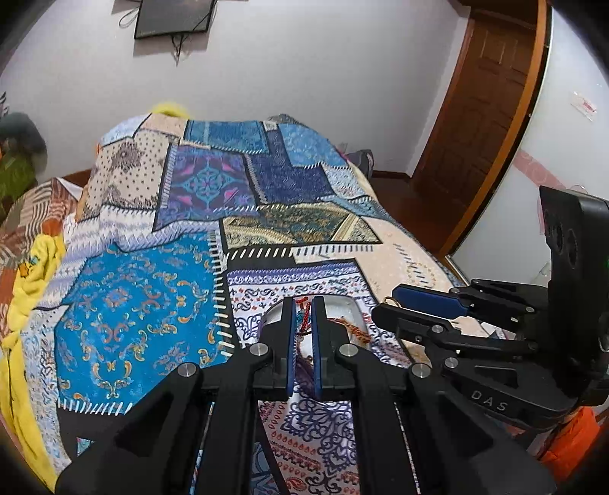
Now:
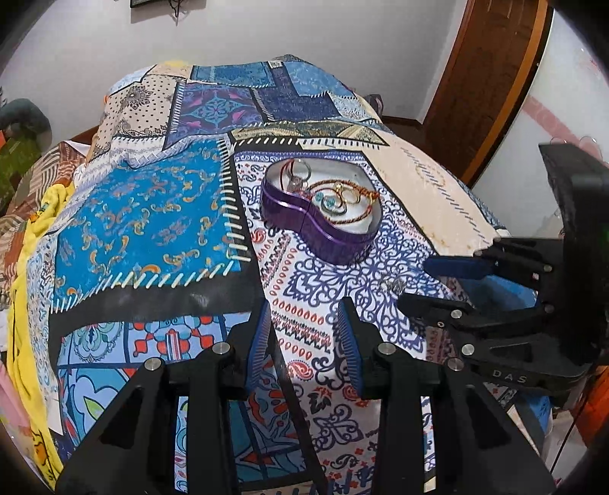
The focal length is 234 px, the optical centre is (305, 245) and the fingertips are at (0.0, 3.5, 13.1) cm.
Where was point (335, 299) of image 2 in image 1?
[325, 435]
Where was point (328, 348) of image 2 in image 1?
[318, 471]
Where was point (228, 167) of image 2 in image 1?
[222, 290]
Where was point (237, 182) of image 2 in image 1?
[232, 312]
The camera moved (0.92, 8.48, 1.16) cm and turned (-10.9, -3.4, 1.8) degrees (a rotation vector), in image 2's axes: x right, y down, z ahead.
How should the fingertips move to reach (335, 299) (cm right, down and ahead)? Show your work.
Match in image 1: (325, 435)
Lens distortion: too large to triangulate
Depth ≈ 15.4 cm
Right of the camera = (x - centre x) · depth / focal length = (335 - 305) · 15.4 / 234 = 2.0 cm
Down from the camera = (y - centre y) · depth / focal length = (299 - 245) · 15.4 / 234 = 3.6 cm
From the fingertips = (right, down, depth) - fingertips = (2.0, 3.6, 15.4) - (0.0, 3.5, 13.1) = (2.0, 0.1, 2.3) cm
Would the fingertips close on that exact spot? no
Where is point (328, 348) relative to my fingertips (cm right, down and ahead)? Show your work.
Match in image 1: (318, 471)
Lens distortion: too large to triangulate
Depth ≈ 13.5 cm
Right of the camera ≈ 1.4 cm
Down from the camera ≈ 6.4 cm
From the fingertips = (right, down, depth) - fingertips = (1.4, 6.4, 13.5) - (0.0, 3.5, 13.1) = (1.4, 2.9, 0.4) cm
Would the fingertips close on that exact spot? no
